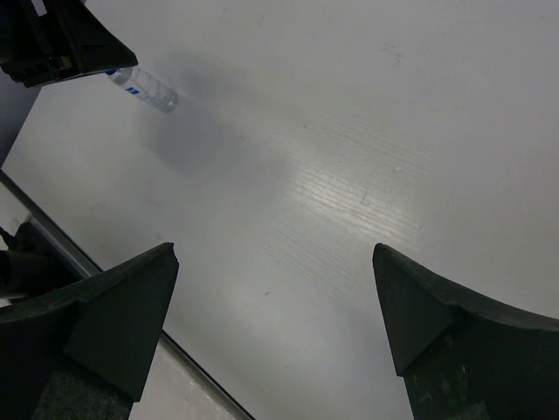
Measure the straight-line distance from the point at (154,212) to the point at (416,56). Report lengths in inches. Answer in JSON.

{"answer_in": 13.6}

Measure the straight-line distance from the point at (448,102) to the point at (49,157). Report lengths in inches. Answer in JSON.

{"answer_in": 22.8}

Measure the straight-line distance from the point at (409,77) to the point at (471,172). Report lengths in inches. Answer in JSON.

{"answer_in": 4.4}

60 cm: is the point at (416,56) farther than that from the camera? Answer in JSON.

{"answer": false}

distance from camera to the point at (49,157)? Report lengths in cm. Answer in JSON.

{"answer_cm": 54.4}

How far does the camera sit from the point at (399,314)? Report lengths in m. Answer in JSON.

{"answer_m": 0.114}

